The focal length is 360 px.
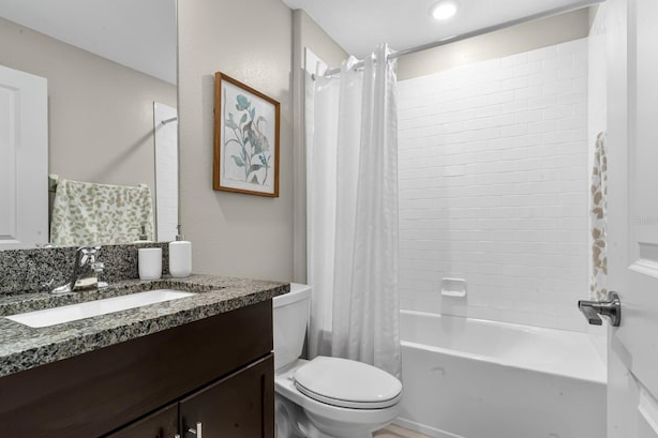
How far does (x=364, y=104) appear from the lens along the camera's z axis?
200 centimetres

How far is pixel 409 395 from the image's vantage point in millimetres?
1935

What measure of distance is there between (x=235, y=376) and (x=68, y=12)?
3.97 feet

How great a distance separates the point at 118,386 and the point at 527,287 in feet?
7.81

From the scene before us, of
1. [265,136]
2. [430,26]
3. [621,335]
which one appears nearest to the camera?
[621,335]

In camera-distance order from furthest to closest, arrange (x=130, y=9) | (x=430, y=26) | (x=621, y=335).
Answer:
(x=430, y=26)
(x=130, y=9)
(x=621, y=335)

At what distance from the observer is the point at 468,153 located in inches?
100

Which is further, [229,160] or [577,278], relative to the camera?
[577,278]

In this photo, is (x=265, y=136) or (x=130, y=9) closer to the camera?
(x=130, y=9)

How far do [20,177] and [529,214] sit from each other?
8.39ft

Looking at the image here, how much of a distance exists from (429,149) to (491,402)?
1.71m

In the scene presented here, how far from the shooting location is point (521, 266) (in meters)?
2.36

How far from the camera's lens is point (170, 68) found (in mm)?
1443

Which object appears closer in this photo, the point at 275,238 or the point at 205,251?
the point at 205,251

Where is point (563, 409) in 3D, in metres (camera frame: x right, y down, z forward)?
(1.04, 0.85, 1.57)

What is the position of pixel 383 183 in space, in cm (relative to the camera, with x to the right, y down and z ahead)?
(29, -19, 191)

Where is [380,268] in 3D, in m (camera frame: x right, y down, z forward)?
(0.28, 0.26, 1.90)

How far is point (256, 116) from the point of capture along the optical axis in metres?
1.92

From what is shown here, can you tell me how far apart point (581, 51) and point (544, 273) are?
4.57 feet

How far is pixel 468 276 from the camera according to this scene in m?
2.53

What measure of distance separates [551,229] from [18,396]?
8.43 ft

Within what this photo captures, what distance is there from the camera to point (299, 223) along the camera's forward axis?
227 centimetres

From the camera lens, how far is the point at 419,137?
2.73 m
